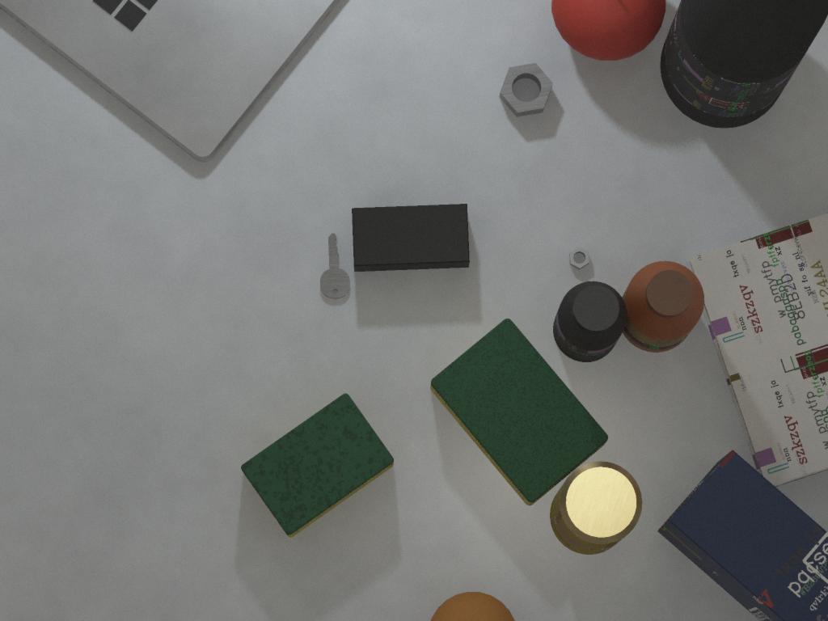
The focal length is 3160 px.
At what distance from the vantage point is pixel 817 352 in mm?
2141

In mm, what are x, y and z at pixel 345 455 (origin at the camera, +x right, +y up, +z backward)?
(-46, -97, -2117)

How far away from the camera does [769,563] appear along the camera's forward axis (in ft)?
6.71

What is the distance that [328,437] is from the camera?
83.41 inches

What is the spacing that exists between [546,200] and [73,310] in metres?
0.33

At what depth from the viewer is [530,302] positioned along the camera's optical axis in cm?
216.7

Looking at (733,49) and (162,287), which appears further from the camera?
(162,287)

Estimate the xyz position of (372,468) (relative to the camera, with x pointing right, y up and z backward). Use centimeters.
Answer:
(-2.8, -10.6, -211.6)

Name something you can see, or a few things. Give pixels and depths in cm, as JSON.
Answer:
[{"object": "nut", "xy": [534, 75], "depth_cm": 217.1}]

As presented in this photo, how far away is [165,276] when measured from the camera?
2.17 metres

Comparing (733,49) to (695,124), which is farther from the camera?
(695,124)

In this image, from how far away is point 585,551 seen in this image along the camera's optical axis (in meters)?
2.11

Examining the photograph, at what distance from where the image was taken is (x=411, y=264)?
7.038 feet

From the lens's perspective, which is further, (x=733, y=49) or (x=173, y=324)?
(x=173, y=324)

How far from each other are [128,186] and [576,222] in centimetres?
31.0

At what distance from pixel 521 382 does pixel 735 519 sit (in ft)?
0.59

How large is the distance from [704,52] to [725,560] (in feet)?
1.08

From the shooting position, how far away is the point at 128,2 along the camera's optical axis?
2.18m
